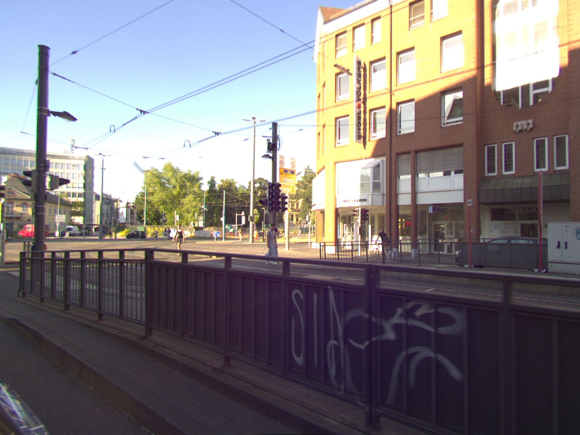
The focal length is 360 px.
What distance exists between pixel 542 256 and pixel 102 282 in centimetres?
1279

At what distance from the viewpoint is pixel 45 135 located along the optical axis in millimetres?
10404

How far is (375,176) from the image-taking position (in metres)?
23.9

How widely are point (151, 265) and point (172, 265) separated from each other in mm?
950

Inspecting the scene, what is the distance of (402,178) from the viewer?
24909 mm

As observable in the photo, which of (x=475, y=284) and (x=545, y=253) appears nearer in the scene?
(x=475, y=284)

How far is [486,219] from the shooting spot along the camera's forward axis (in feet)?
73.9

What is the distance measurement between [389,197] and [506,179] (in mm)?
6629

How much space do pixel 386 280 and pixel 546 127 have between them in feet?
47.5

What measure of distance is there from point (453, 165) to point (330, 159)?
347 inches

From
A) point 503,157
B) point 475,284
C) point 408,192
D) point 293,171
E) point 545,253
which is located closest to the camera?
point 475,284

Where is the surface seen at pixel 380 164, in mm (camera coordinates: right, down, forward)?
(6070, -3413, 24050)

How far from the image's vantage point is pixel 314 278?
11680 millimetres

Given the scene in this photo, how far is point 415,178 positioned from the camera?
22652 mm

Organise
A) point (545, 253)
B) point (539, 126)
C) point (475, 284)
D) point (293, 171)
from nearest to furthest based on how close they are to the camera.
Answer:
point (475, 284)
point (545, 253)
point (539, 126)
point (293, 171)

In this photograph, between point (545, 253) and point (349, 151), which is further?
point (349, 151)

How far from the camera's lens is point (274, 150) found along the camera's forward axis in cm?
1711

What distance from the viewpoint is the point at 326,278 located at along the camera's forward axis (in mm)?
11856

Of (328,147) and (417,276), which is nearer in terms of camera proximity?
(417,276)

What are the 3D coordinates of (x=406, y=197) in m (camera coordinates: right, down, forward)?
(7.44, -1.26, 23.04)

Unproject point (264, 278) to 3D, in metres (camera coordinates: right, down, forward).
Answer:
(-0.83, 1.94, 11.84)

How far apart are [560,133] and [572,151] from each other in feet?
5.37

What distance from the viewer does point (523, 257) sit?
1075 cm
